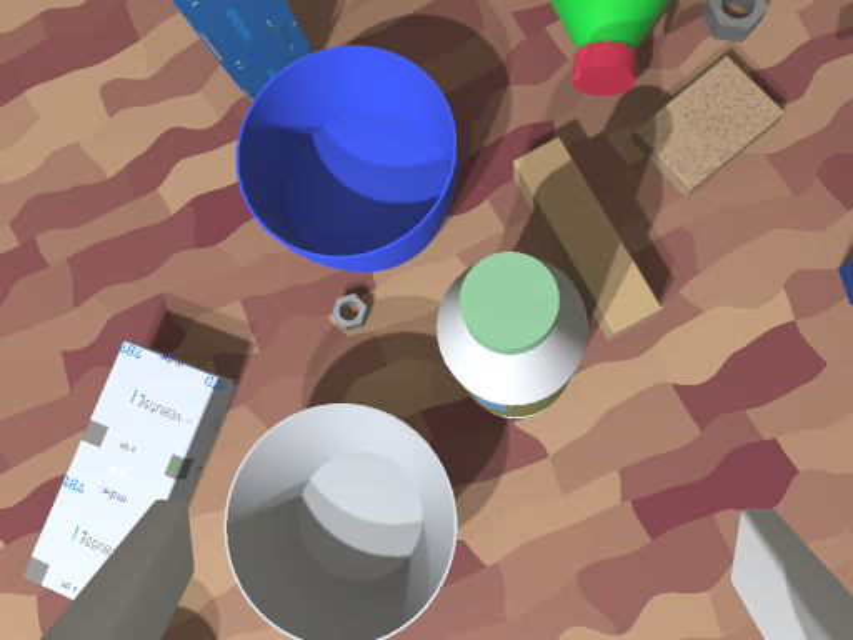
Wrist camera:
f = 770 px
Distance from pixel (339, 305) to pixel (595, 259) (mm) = 130
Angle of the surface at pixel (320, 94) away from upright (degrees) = 8
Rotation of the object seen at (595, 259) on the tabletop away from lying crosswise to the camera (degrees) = 63
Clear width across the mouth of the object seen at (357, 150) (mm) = 101
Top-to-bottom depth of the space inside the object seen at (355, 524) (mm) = 44
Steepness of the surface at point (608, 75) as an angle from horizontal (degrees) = 89
